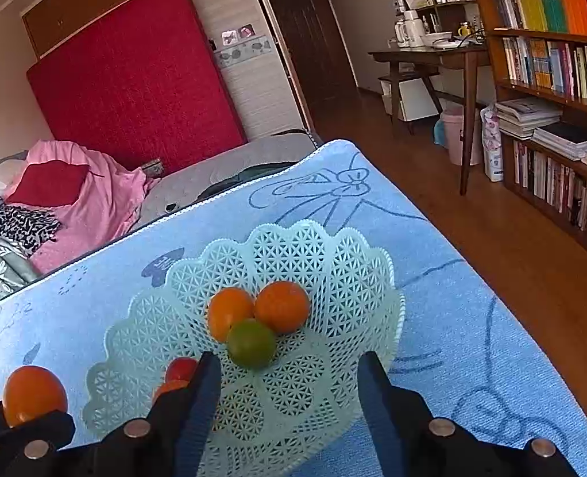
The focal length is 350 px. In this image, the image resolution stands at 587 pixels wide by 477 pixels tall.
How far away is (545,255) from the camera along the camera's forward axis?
44.84 inches

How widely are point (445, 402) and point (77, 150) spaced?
93.62 inches

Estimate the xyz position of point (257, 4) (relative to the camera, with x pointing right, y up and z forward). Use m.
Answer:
(-0.327, 2.235, 2.819)

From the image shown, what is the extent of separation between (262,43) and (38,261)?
2848 millimetres

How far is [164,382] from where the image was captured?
223 mm

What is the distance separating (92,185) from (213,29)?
203.9cm

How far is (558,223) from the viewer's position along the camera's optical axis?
124.1 cm

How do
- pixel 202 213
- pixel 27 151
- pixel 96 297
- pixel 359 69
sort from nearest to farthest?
pixel 96 297
pixel 202 213
pixel 27 151
pixel 359 69

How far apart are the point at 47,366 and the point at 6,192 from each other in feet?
5.98

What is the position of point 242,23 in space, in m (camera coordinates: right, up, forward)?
(-0.463, 2.058, 2.888)

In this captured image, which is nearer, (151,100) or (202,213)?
(202,213)

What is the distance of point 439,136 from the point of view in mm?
2292

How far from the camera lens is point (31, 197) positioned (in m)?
1.47

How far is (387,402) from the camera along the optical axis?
0.282 ft

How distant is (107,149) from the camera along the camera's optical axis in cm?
293.4

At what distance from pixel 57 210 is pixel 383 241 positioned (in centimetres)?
162.8

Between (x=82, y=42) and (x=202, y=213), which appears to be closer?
(x=202, y=213)

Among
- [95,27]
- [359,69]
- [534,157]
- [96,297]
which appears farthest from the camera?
[359,69]

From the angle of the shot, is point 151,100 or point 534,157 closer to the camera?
point 534,157

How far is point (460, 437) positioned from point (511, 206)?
174.4 centimetres

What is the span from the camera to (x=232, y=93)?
3106 mm

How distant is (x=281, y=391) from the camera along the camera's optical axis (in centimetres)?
21.0

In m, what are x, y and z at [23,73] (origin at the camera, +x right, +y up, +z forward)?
(-2.644, 1.742, 2.469)
